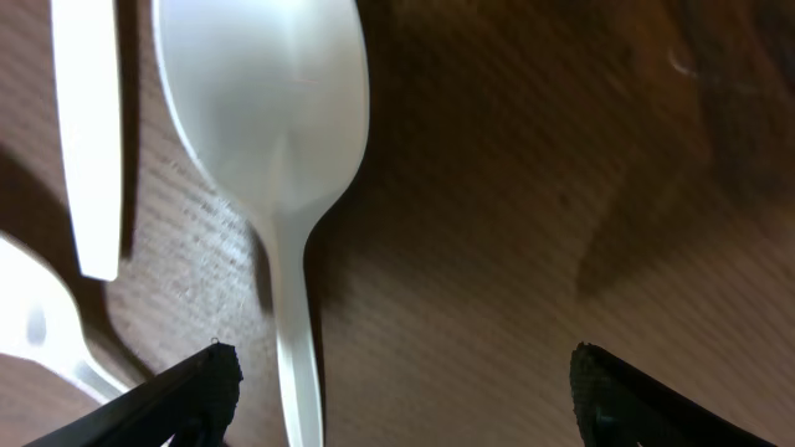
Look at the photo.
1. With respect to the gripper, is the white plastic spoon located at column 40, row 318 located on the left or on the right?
left
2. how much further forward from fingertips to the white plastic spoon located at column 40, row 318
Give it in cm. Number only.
0.8
